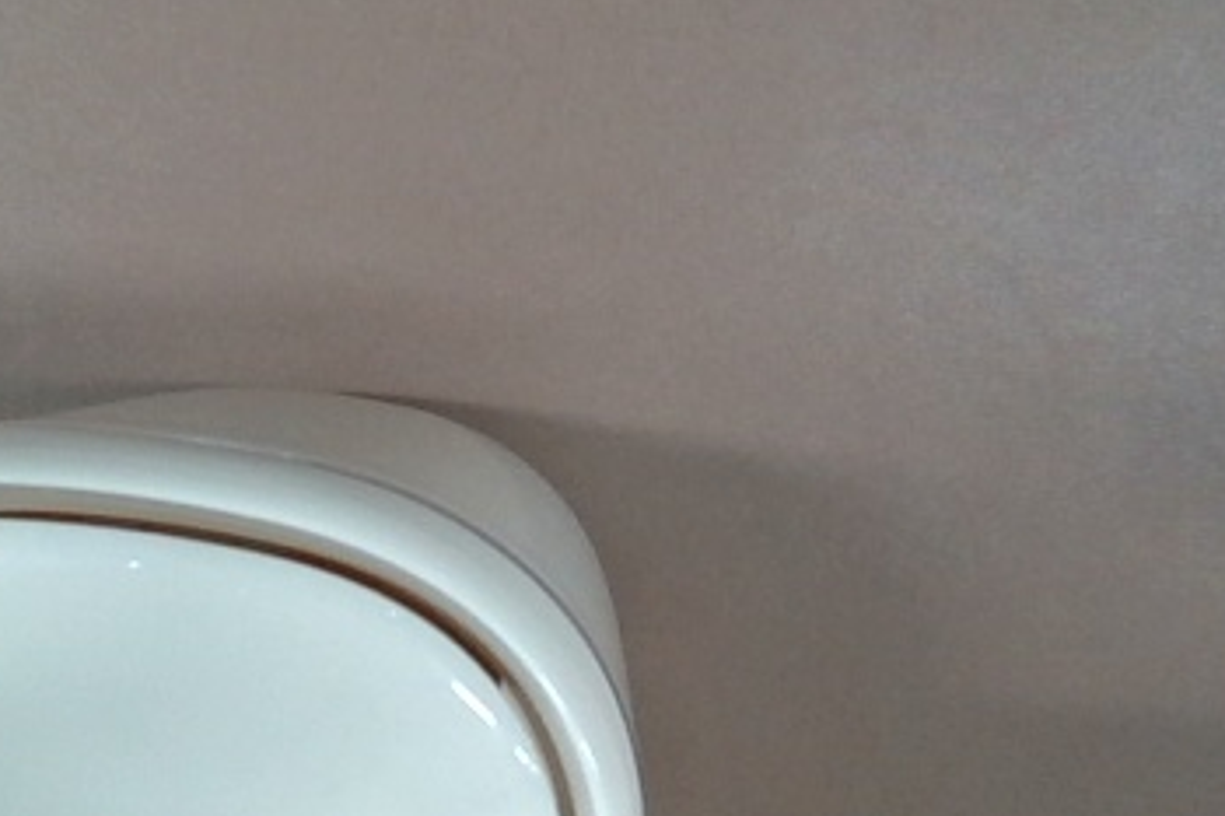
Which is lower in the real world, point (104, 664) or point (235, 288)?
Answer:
point (235, 288)
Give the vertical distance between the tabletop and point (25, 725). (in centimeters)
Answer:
around 14 cm
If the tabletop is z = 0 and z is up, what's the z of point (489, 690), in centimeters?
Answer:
around 14 cm
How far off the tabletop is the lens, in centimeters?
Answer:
around 29 cm
